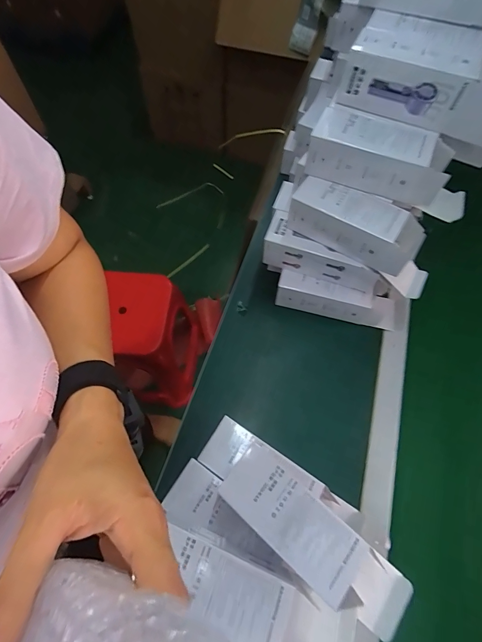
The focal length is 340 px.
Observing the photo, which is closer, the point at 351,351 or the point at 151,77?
the point at 351,351

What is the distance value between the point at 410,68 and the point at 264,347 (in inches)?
18.43

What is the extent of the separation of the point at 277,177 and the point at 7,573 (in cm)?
86.2

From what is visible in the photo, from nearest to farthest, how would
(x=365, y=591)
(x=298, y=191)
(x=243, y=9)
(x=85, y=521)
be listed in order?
(x=85, y=521) < (x=365, y=591) < (x=298, y=191) < (x=243, y=9)

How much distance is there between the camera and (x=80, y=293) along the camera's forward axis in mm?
323

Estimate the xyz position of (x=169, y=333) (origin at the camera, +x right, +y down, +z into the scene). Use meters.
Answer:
(-0.239, 0.038, 1.128)

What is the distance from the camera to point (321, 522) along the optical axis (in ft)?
1.276

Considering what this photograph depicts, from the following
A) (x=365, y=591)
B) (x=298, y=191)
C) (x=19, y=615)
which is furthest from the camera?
(x=298, y=191)

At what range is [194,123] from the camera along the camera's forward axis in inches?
72.95

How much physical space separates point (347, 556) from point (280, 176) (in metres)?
0.759

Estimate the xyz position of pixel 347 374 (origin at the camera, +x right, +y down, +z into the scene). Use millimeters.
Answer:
(192, 95, 624)

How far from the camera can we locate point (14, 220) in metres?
0.237

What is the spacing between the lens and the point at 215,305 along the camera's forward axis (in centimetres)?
139.5

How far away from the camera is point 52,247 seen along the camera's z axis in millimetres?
325

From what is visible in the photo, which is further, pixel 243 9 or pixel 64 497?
pixel 243 9

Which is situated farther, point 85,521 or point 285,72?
point 285,72

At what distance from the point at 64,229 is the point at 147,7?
5.644 ft

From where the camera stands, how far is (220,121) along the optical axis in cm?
175.3

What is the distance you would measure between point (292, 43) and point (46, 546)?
159.1 cm

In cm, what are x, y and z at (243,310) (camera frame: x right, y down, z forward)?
(0.5, -2.3, 67.4)

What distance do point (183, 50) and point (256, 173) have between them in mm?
662

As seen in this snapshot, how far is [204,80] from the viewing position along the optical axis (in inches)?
62.65

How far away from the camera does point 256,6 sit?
1170 millimetres
